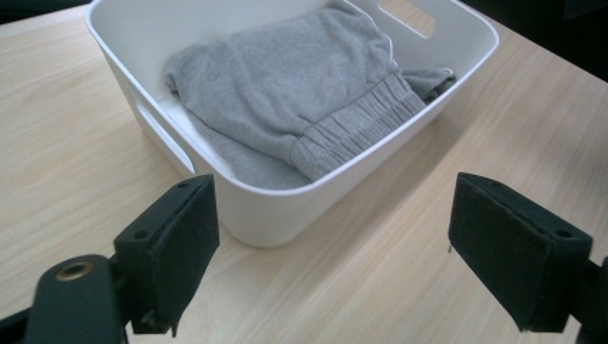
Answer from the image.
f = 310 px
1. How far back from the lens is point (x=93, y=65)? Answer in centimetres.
That's 29.6 centimetres.
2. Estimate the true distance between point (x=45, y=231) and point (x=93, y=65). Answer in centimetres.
About 17.1 centimetres.
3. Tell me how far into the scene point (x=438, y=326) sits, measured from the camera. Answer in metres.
Maybe 0.215 metres.
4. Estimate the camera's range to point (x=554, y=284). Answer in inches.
Estimated at 2.5 inches.
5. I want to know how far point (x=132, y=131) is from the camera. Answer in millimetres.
262 millimetres or so.
